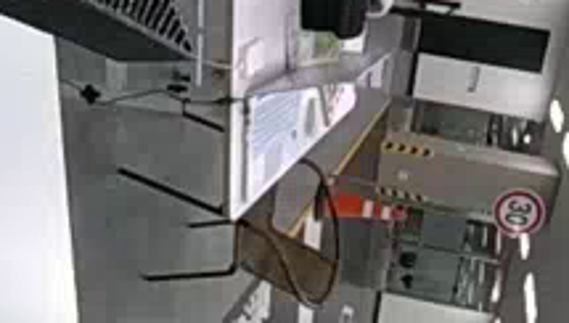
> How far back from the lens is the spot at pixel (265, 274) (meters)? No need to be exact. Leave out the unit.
2.27
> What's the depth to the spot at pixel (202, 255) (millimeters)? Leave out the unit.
2971
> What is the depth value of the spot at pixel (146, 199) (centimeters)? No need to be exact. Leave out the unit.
238
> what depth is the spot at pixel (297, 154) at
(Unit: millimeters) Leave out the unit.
1614
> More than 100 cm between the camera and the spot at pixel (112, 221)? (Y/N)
Y
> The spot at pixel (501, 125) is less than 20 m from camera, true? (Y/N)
Y
